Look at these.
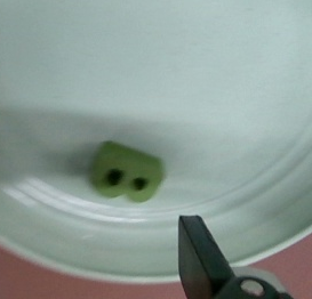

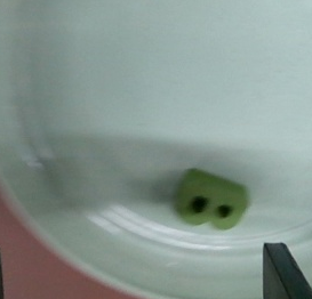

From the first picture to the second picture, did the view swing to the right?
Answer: no
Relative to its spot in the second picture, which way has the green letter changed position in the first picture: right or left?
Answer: left
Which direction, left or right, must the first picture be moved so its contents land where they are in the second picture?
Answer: right
